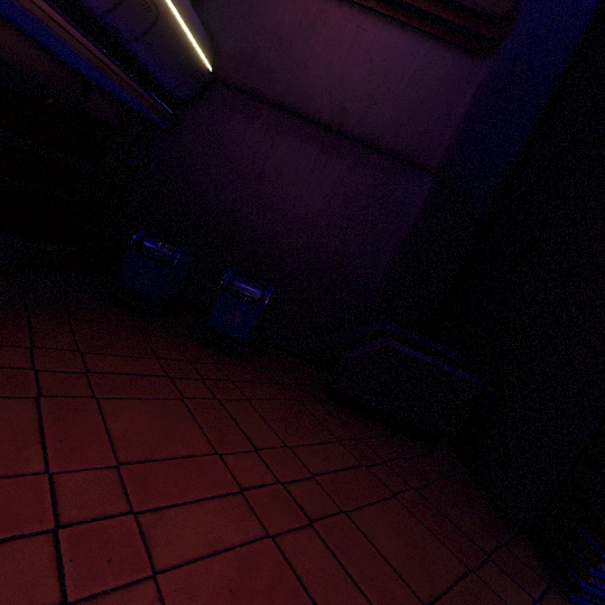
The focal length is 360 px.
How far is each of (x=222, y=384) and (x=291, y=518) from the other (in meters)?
2.04

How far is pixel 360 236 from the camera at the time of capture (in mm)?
6686

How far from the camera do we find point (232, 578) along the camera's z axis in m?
2.16

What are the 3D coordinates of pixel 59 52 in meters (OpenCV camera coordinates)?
(-2.91, -2.99, 4.25)

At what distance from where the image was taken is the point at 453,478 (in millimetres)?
4831

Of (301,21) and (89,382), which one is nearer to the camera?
(89,382)

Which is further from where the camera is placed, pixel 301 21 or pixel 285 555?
pixel 301 21

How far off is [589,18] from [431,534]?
10.5 m

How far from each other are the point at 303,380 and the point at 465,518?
9.35 ft

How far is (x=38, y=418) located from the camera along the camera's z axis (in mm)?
2690

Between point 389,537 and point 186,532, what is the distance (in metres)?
1.84

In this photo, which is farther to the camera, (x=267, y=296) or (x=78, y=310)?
(x=267, y=296)

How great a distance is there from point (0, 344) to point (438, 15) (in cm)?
712

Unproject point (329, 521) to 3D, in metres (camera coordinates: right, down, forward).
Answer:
(0.23, 1.87, 3.02)

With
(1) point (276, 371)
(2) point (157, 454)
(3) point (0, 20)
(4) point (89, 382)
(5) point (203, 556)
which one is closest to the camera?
(5) point (203, 556)

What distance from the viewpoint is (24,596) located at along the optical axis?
1624mm

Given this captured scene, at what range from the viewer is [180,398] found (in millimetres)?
3825

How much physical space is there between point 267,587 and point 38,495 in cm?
153

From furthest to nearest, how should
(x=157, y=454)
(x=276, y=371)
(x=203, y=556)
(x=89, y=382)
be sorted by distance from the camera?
(x=276, y=371), (x=89, y=382), (x=157, y=454), (x=203, y=556)

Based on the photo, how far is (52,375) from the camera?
324 centimetres

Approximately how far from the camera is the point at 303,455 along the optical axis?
12.5 feet

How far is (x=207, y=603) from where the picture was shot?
196 cm

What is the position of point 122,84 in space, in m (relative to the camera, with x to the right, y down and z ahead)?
(-2.48, -2.99, 4.90)
